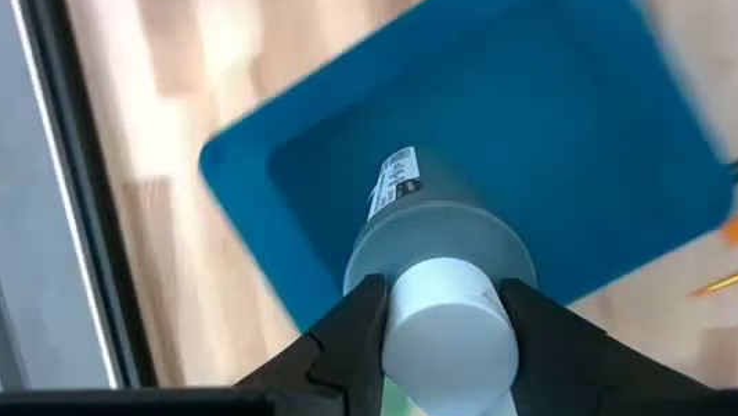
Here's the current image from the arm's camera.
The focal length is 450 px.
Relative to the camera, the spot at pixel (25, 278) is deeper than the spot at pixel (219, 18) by 42 in.
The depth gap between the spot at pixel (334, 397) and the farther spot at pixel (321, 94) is 9 in.
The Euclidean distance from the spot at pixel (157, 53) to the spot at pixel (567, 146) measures 12 in.
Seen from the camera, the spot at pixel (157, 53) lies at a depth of 13 in.
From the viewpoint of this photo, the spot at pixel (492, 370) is 3 in away.
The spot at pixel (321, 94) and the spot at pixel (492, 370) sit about 9 in from each other.
